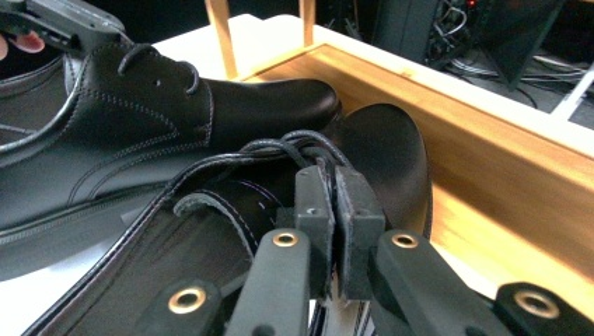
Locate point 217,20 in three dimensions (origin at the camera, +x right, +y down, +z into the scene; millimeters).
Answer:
(-89, -167, 342)

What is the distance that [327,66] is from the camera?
426 mm

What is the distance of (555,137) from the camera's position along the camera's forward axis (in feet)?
1.008

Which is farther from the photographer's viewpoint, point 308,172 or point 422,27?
point 422,27

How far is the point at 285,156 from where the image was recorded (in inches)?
5.50

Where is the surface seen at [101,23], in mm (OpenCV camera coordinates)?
(-108, -80, 168)

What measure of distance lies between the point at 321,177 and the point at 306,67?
354 mm

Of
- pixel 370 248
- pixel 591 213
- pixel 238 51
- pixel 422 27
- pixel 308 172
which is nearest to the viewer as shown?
pixel 370 248

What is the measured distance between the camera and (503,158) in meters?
0.291

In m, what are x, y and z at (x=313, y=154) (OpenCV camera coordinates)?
(0.008, -0.006, 0.138)

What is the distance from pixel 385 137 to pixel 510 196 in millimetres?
147

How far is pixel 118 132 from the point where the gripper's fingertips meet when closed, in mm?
103

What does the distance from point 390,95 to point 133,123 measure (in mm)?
302

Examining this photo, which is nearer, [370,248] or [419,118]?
[370,248]

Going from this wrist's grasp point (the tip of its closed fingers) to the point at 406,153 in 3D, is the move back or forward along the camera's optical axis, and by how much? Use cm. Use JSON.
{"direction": "forward", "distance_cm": 8.4}

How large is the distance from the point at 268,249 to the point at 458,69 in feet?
6.635

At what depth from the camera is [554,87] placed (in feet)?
5.518

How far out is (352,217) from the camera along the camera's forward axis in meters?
0.073

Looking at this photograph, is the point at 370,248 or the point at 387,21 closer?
the point at 370,248

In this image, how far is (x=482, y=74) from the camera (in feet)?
5.734

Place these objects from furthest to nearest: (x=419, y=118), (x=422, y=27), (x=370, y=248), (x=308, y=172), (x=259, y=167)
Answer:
1. (x=422, y=27)
2. (x=419, y=118)
3. (x=259, y=167)
4. (x=308, y=172)
5. (x=370, y=248)

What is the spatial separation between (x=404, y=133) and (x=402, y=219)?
3.46 inches

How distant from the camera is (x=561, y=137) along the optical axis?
0.307 metres

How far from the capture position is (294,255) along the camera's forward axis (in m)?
0.063

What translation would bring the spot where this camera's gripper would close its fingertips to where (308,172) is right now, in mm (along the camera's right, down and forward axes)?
(-5, -5, -11)

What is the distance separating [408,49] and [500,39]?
0.511m

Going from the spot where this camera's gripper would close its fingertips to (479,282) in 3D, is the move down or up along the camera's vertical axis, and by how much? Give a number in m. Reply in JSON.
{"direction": "down", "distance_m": 0.073}
